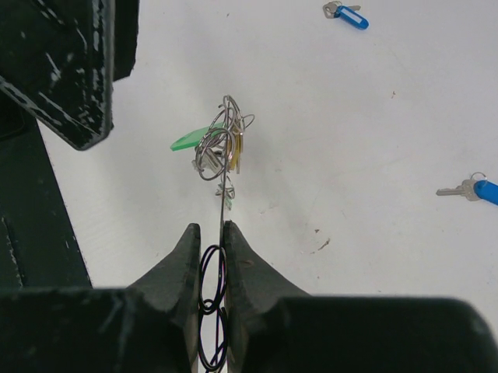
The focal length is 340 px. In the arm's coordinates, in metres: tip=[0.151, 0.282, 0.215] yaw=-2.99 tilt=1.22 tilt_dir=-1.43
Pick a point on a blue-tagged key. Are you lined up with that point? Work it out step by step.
Blue-tagged key: at (489, 192)
Where the gripper would land if it went straight down: (209, 273)
Gap right in the image ≈ 0.306 m
Gap up in the image ≈ 0.085 m
Image right, in the arm's axes = (cos(yaw), sin(yaw)) = (cos(-2.99), sin(-2.99)) = (-0.989, -0.151)
Image up, in the arm's axes = (-sin(yaw), cos(yaw)) = (0.151, -0.989)
Move = gap right * image right + gap up * image up = 0.306 * (-0.989, -0.151) + 0.085 * (0.151, -0.989) = (-0.290, -0.130) m
New position = tip + move = (0.151, 0.282) + (-0.290, -0.130) = (-0.139, 0.152) m
Distance to move = sqrt((-0.290)^2 + (-0.130)^2) = 0.318 m
Lined up (within 0.02 m)? 0.318 >= 0.02, so no
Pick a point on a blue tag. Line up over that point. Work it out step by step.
Blue tag: at (350, 15)
Where the gripper would land if it went straight down: (209, 273)
Gap right in the image ≈ 0.185 m
Gap up in the image ≈ 0.332 m
Image right, in the arm's axes = (cos(yaw), sin(yaw)) = (cos(-2.99), sin(-2.99)) = (-0.989, -0.151)
Image up, in the arm's axes = (-sin(yaw), cos(yaw)) = (0.151, -0.989)
Move = gap right * image right + gap up * image up = 0.185 * (-0.989, -0.151) + 0.332 * (0.151, -0.989) = (-0.133, -0.356) m
New position = tip + move = (0.151, 0.282) + (-0.133, -0.356) = (0.018, -0.074) m
Distance to move = sqrt((-0.133)^2 + (-0.356)^2) = 0.380 m
Already lined up (within 0.02 m)? 0.380 >= 0.02, so no
